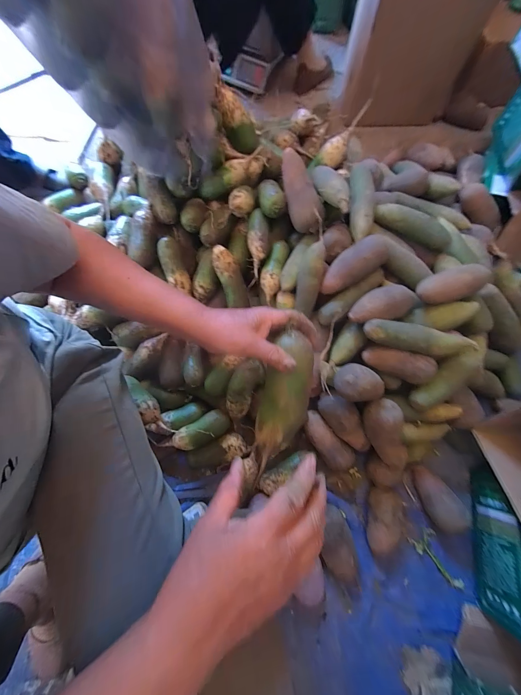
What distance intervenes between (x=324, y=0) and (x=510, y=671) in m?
2.079

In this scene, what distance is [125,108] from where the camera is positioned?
16.92 inches

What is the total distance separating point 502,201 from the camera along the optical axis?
0.709 meters

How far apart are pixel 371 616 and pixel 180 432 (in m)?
0.560

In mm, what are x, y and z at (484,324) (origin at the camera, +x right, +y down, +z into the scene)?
(459, -46, 526)

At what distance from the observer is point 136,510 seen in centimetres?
24.9

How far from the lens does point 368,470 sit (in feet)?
1.962

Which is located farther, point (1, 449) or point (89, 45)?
point (89, 45)

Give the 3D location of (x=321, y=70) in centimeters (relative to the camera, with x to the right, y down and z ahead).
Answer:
(23.6, -106.7, 98.9)

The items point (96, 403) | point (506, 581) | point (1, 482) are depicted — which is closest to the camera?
point (1, 482)

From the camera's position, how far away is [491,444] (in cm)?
54.0

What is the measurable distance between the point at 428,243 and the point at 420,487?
56.1 centimetres

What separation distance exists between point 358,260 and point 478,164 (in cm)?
64.2

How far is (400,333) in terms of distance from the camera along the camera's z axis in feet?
1.632

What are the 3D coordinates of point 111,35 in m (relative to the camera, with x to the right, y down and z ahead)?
(-0.200, -0.419, 0.344)

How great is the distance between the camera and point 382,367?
1.781ft

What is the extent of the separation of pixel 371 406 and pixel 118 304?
1.578 feet

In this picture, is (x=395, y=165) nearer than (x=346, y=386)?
No

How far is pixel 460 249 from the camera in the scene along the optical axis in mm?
573

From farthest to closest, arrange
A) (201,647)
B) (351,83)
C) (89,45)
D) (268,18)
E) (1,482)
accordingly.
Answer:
(351,83), (268,18), (89,45), (1,482), (201,647)

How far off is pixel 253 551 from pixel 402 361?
1.527 ft

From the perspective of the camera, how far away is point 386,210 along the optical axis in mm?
582

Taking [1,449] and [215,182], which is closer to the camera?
[1,449]
